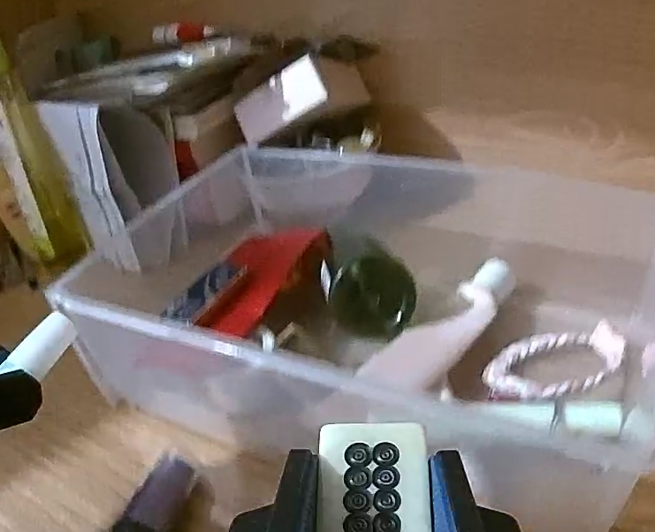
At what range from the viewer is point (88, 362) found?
0.844ft

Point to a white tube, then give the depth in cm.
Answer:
(449, 331), 25.0 cm

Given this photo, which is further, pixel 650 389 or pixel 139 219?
pixel 139 219

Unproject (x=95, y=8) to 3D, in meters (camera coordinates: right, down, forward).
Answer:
(-0.240, -0.270, 0.481)

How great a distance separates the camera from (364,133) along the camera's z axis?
369 mm

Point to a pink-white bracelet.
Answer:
(555, 358)

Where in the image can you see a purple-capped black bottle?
[140,526]

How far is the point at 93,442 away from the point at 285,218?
185 mm

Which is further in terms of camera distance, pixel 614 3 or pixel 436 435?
pixel 614 3

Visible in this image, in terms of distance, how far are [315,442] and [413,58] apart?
0.948ft

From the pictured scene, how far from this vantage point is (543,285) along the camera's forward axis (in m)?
0.286

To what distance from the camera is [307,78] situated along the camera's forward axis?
1.138 ft

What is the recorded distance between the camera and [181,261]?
1.008ft

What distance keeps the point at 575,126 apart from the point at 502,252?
0.129m

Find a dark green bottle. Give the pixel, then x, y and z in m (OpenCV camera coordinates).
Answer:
[374,287], at (0.021, 0.010, 0.246)

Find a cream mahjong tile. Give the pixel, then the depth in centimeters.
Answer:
(374, 499), 10.6 centimeters

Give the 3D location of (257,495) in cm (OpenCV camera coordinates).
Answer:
(-3.1, 9.7, 21.7)

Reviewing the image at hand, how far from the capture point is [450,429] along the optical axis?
14.9 centimetres

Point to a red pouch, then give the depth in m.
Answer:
(263,269), 0.298 m

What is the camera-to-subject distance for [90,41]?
0.506m

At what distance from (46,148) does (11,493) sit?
0.838 ft

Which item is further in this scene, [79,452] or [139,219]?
[139,219]

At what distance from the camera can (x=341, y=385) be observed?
16.3cm
